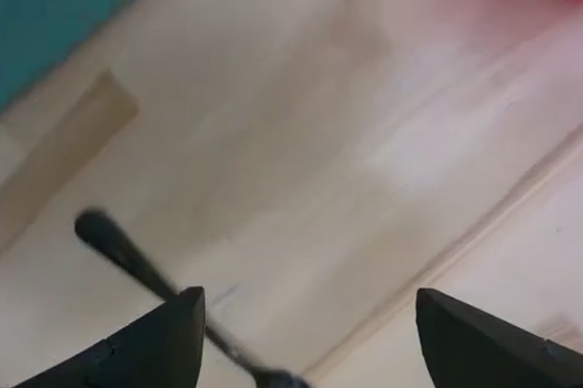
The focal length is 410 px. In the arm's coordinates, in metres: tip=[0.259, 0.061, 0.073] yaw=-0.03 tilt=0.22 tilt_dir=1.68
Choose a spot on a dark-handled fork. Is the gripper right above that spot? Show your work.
Dark-handled fork: pixel (133, 260)
Spot straight below the gripper: (303, 251)
Gap right in the picture ≈ -0.080 m
Gap up in the picture ≈ -0.004 m
Picture right, in the arm's axes = (cos(yaw), sin(yaw)) = (cos(-0.03), sin(-0.03)) = (1.000, -0.030)
Picture up, in the arm's axes = (-sin(yaw), cos(yaw)) = (0.030, 1.000)
Move = gap right · picture right + gap up · picture up = -0.080 · (1.000, -0.030) + (-0.004) · (0.030, 1.000) = (-0.080, -0.002) m
New position = tip + move = (0.259, 0.061) + (-0.080, -0.002) = (0.179, 0.059) m
Length of the move = √((-0.080)² + (-0.002)²) = 0.080 m
Lined up (within 0.02 m)? 0.080 ≥ 0.02, so no
